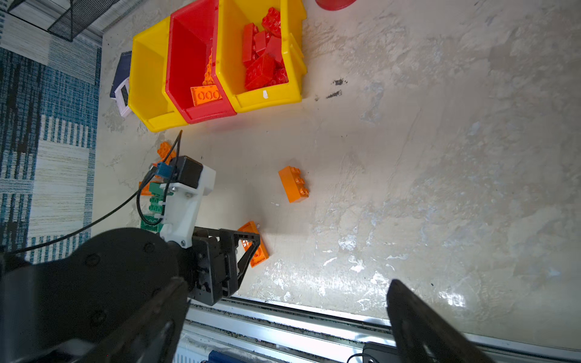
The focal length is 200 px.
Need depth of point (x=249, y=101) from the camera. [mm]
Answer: ~329 mm.
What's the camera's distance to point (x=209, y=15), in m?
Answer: ~0.366 m.
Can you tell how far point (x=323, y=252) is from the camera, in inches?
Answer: ~11.6 in.
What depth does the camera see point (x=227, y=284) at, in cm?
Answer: ~22.3 cm.
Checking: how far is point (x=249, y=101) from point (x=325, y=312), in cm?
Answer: ~31.7 cm.
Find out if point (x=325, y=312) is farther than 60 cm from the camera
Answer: No.
